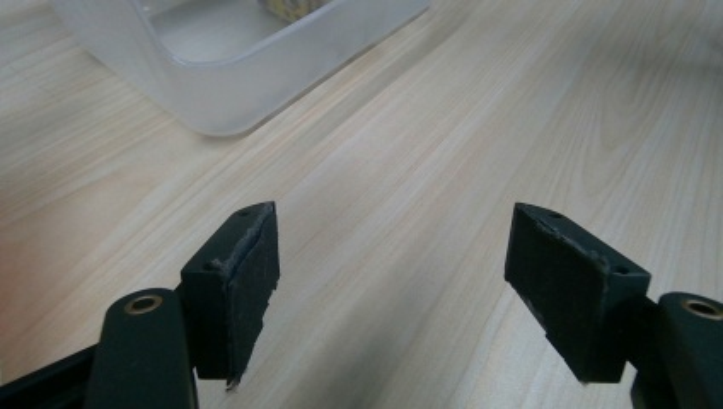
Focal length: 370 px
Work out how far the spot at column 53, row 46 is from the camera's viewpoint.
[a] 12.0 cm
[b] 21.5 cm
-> b
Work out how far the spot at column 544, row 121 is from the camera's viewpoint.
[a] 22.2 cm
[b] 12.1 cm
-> a
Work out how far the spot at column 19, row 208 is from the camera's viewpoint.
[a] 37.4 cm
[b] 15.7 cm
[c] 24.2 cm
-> b
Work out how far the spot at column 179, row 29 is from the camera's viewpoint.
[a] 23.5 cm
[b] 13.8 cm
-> a
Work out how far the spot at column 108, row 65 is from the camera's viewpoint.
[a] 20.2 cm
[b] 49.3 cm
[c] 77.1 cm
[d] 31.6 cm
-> a
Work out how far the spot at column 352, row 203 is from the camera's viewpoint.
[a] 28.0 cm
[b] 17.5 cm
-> b
